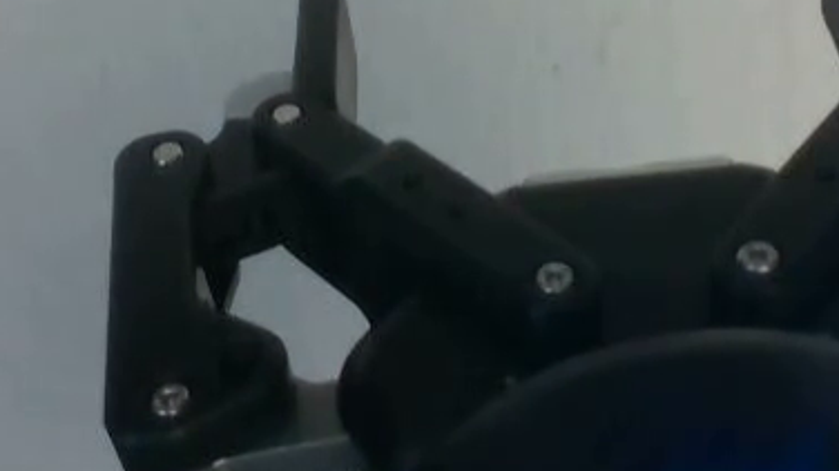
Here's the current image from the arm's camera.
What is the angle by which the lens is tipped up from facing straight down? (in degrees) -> 38
